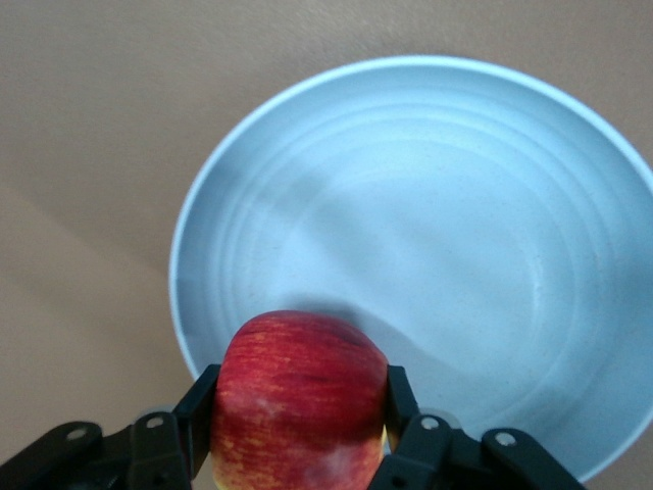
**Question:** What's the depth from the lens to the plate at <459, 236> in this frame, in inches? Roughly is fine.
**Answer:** Maybe 7 in.

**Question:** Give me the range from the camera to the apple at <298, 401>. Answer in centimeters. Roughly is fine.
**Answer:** That's 12 cm.

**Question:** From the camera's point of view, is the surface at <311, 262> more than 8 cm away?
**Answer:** yep

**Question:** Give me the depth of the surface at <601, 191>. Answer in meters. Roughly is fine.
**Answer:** It's 0.14 m away.

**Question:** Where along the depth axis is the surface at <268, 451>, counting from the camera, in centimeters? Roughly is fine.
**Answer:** Its depth is about 12 cm.

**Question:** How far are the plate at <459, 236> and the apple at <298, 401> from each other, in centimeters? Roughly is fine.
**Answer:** About 9 cm, straight-line.

